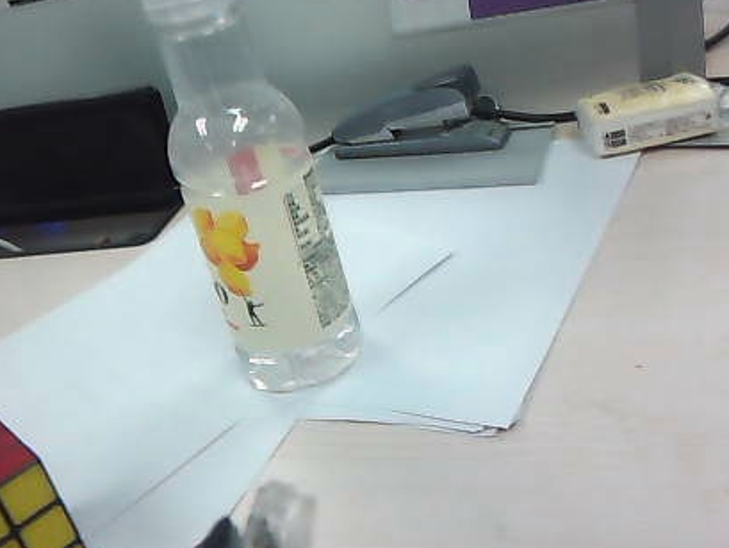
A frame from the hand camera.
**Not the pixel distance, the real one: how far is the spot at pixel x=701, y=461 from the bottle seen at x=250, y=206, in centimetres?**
20.2 centimetres.

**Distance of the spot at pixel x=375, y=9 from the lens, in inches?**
24.1 inches.

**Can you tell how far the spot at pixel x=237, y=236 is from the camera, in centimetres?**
35.6 centimetres.

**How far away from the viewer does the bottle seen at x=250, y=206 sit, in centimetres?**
34.9 centimetres.

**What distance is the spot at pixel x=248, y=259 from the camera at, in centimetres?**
36.1 centimetres.

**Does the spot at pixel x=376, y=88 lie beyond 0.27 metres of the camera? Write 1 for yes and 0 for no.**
1

